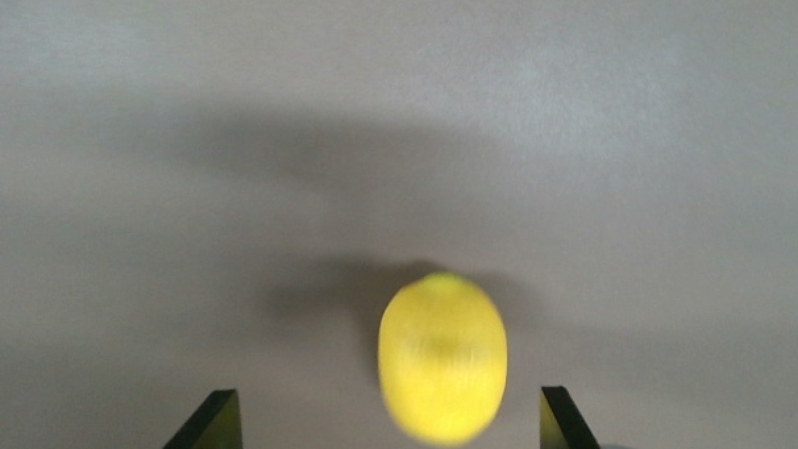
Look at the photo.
Q1. By how much should the gripper move forward to bring its tips level with the lemon? Answer "unknown" if you can't see it.
A1. ~0.032 m

